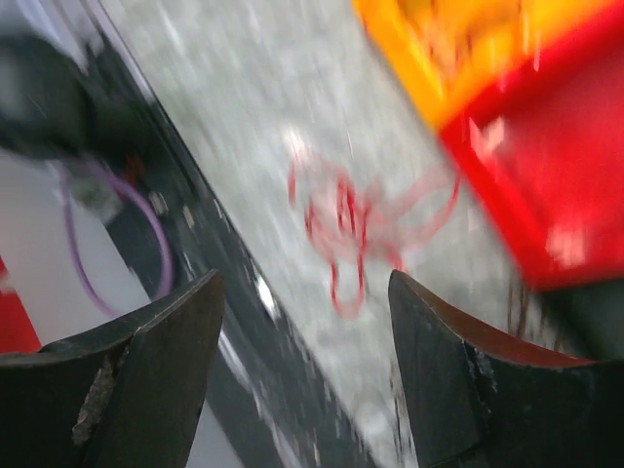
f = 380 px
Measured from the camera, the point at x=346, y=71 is 31 cm away.
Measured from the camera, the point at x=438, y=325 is 9 cm away.
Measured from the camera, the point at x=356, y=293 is 32 cm away.
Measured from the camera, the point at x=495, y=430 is 6 cm away.
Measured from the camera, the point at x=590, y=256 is 21 cm away.
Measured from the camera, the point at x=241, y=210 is 35 cm away.
